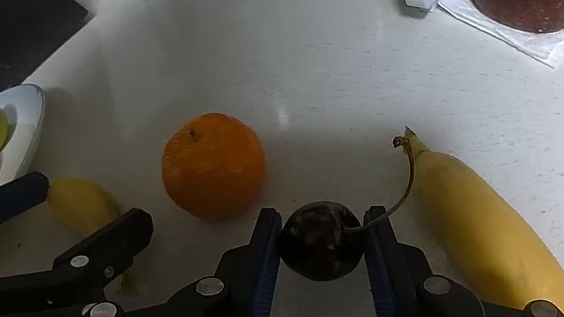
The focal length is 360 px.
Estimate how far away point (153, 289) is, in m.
0.139
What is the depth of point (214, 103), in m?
0.215
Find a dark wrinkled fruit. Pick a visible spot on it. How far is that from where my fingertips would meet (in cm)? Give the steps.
Where the fingertips would meet: pixel (324, 221), depth ≈ 12.9 cm
Dark wrinkled fruit: pixel (317, 244), depth ≈ 10.5 cm
Forward = object depth - fingertip depth = 10.5 - 12.9 = -2.4 cm
Right of the fingertips ≈ -0.2 cm
Down from the fingertips ≈ 0.1 cm
Straight-line distance = √(forward² + right² + down²) = √((-2.4)² + (-0.2)² + 0.1²) = 2.4 cm
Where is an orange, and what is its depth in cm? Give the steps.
Location: (213, 159)
Edges: (184, 125), (244, 209)
Apparent span = √((244 - 184)² + (209 - 125)²) = 103 px
Actual span ≈ 4.4 cm
Depth = focal length · actual span / apparent span = 360 · 4.4 / 103 = 15.4 cm
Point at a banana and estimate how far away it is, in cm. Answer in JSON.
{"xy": [496, 250], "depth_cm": 10.3}
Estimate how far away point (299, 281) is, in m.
0.135
